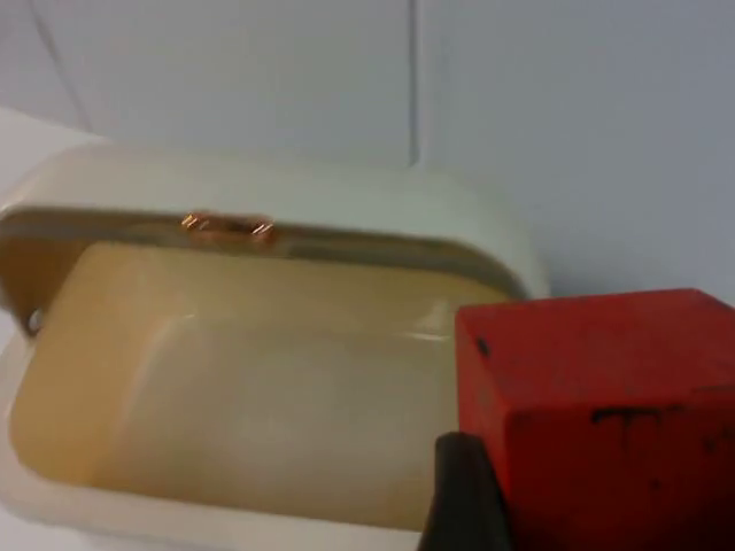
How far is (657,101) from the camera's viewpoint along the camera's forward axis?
48.0 cm

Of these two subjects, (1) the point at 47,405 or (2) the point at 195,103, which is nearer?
(1) the point at 47,405

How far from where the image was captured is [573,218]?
23.13 inches

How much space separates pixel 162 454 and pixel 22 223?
0.23 m

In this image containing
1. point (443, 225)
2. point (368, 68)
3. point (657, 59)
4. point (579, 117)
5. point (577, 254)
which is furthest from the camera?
point (577, 254)

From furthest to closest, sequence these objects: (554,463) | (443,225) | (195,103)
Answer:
1. (195,103)
2. (443,225)
3. (554,463)

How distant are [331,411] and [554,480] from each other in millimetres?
479

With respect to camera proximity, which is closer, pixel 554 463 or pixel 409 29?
pixel 554 463

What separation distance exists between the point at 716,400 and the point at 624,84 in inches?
17.10

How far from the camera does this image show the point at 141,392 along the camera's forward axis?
588 mm

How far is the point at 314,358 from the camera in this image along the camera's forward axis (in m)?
0.60

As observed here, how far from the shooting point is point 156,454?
1.814ft

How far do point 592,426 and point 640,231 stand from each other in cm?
51.4

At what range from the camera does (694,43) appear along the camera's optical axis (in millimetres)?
440

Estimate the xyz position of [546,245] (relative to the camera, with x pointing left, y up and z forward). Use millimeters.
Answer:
(-160, 45, 625)

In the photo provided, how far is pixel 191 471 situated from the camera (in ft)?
1.78

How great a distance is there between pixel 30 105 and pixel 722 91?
71.6 centimetres

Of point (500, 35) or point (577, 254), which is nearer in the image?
point (500, 35)

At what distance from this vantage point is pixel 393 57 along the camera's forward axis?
544 mm

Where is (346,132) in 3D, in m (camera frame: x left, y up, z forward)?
(0.018, 0.146, 0.626)

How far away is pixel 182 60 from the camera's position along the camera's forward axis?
0.65 metres

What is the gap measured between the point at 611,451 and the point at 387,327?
0.51 meters

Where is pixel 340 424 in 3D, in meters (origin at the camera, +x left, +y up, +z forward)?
(0.021, -0.103, 0.562)
